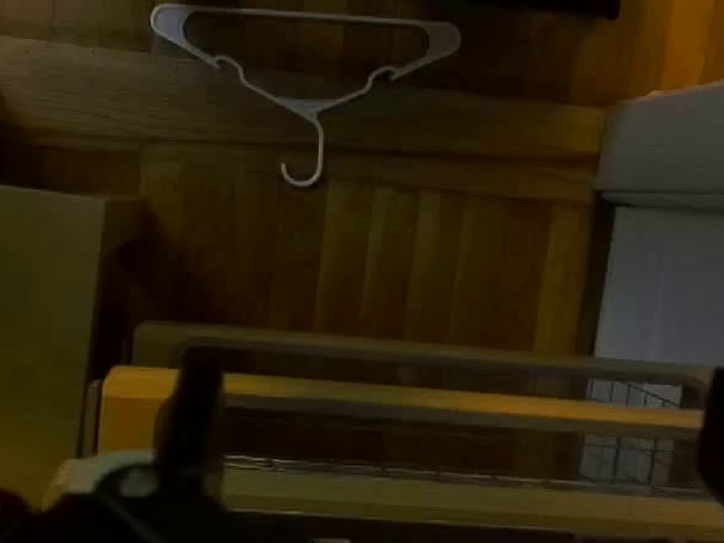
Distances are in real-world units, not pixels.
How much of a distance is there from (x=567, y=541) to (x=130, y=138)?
0.84m

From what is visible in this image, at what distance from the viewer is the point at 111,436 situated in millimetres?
583

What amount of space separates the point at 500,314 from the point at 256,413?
62.1cm

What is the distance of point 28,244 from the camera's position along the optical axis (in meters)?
0.76

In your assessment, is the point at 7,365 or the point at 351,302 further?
the point at 351,302

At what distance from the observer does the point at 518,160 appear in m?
1.18

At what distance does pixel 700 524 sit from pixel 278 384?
293 mm

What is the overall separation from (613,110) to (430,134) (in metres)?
0.24

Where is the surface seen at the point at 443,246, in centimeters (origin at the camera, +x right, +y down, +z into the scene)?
(10.4, -3.2, 117.4)

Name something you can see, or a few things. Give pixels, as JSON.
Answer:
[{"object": "white hanger", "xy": [308, 105]}]

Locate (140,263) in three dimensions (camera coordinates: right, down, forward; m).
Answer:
(-0.283, -0.010, 1.121)

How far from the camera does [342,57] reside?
1.13 metres

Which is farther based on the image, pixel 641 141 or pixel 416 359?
pixel 641 141

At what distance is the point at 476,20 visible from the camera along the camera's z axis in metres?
1.16

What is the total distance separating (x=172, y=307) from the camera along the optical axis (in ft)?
3.73

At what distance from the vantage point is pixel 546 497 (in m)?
0.42

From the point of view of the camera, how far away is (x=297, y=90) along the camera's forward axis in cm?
112.1

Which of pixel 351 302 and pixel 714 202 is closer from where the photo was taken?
pixel 714 202
